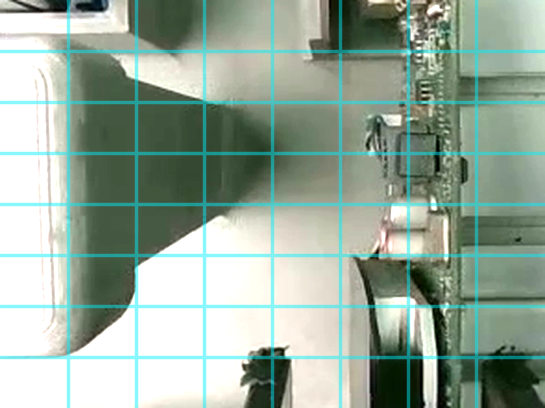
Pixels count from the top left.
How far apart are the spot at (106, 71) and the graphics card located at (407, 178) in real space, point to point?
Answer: 71 mm
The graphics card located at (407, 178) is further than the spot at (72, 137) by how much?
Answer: 66 mm
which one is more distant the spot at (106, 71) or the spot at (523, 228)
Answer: the spot at (523, 228)
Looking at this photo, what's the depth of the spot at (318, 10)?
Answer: 158 mm
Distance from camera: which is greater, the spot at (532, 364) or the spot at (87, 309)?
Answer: the spot at (532, 364)
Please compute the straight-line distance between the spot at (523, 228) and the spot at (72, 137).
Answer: 164 mm
